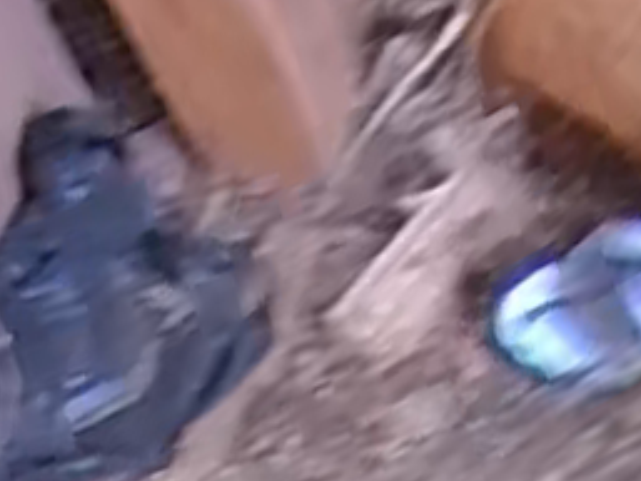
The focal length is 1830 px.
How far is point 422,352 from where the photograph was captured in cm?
81.8

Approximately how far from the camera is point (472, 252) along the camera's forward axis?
85.0 cm

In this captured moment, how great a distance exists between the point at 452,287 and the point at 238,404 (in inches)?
4.56

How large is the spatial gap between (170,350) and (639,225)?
22.2cm

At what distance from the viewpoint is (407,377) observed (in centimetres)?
81.3

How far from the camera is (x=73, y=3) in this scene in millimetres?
987

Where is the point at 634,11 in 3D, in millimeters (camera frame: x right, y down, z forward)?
(128, -93, 760)

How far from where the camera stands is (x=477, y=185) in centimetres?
87.8

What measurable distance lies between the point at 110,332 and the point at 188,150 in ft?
0.51

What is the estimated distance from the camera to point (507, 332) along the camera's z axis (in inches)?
32.20

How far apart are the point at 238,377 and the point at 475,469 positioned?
10.9 centimetres

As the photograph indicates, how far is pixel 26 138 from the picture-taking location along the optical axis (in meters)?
0.80

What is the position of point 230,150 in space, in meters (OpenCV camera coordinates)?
(-0.046, -0.046, 0.928)

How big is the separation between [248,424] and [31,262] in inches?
4.74

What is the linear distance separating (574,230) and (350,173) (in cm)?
12.1

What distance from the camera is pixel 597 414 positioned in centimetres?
80.0

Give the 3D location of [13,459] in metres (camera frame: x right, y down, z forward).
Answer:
(-0.129, 0.093, 0.761)

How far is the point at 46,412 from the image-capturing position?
0.78m
